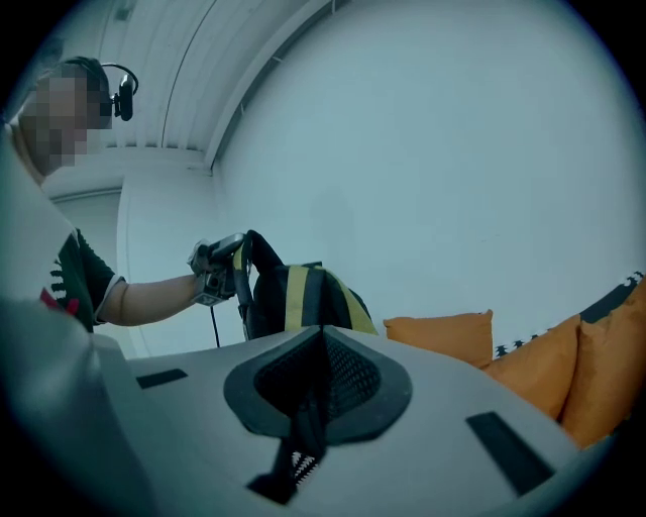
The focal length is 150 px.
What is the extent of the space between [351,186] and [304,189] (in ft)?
0.893

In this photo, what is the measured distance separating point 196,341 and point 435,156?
1.959 meters

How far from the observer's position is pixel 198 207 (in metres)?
1.381

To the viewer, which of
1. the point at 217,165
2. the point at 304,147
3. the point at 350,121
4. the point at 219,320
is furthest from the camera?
the point at 217,165

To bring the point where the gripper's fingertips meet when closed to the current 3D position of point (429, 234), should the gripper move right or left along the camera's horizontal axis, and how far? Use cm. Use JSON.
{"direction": "right", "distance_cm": 36.2}

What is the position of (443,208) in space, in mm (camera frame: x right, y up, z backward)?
(390, 155, -411)

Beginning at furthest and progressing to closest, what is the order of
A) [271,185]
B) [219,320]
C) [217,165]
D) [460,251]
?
[217,165] > [219,320] > [271,185] > [460,251]

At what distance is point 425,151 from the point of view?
408mm

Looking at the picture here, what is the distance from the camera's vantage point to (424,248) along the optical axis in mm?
467

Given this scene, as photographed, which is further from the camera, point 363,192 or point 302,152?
point 302,152

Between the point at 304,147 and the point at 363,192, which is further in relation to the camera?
the point at 304,147

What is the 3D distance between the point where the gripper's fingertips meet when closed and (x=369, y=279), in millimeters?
536

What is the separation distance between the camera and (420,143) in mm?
410

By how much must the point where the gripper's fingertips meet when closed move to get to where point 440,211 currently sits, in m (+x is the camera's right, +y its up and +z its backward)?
(0.390, 0.199, -0.312)

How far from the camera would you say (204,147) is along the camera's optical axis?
139.1 centimetres

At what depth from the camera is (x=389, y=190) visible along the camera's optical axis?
51.1cm

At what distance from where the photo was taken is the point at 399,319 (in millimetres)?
500

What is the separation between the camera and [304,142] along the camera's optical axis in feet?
2.321

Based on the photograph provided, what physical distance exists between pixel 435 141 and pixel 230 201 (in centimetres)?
163.1

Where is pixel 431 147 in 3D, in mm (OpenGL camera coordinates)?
(368, 370, -392)

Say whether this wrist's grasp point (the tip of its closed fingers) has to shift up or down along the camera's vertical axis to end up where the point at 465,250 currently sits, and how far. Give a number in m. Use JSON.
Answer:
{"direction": "up", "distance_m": 0.070}

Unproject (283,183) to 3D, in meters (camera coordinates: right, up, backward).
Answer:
(-0.242, 0.435, -0.843)

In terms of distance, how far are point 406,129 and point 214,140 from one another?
191.6 cm

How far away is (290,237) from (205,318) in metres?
1.152

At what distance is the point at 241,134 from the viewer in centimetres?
113.1

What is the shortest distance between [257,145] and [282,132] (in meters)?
0.307

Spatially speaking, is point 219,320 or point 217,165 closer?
point 219,320
